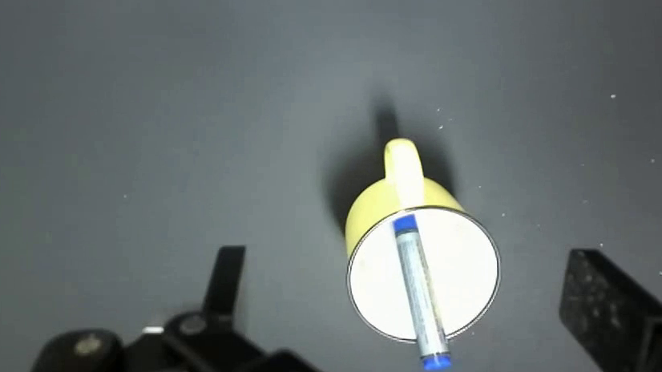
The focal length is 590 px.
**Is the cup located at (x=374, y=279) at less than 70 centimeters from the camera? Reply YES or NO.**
YES.

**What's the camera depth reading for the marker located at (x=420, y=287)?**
Looks like 38.0 centimeters.

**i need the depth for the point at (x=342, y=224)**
The camera is 45.6 centimeters from the point at (x=342, y=224).

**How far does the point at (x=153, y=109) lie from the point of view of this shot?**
The camera is 42.3 centimeters from the point at (x=153, y=109).

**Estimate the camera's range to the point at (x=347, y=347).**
The point at (x=347, y=347) sits about 49.0 centimeters away.

